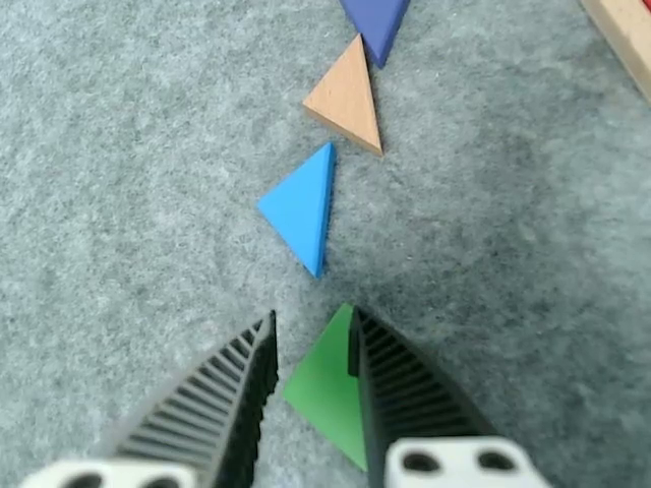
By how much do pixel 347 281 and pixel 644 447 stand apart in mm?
94

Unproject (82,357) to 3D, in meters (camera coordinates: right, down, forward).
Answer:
(-0.096, 0.045, 0.183)

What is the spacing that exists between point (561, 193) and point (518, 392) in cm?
6.1

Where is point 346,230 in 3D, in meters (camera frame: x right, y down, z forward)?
(0.008, -0.005, 0.160)

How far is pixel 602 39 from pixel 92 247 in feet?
0.67

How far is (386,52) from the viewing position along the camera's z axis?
0.17 m

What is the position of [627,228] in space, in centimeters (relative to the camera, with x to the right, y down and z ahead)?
(8.7, -0.5, 13.3)

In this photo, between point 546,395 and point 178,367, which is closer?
point 546,395

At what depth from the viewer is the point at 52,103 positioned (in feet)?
0.73

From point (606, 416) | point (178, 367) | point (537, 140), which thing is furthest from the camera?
point (178, 367)

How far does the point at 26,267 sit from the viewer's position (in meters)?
0.20

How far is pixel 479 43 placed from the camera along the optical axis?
160 mm

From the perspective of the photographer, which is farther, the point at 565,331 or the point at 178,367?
the point at 178,367

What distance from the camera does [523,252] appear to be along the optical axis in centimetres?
14.0

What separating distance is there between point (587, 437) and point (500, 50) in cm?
12.3

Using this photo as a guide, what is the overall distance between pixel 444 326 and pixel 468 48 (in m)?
0.10

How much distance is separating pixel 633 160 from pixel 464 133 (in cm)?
5.0

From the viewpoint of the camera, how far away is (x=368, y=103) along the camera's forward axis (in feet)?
0.52

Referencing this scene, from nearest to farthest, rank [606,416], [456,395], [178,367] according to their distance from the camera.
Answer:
[456,395]
[606,416]
[178,367]

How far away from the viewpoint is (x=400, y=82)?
166mm

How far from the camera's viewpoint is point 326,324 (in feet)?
0.51

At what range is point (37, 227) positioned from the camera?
0.21 meters

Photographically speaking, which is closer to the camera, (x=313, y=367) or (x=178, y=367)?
(x=313, y=367)
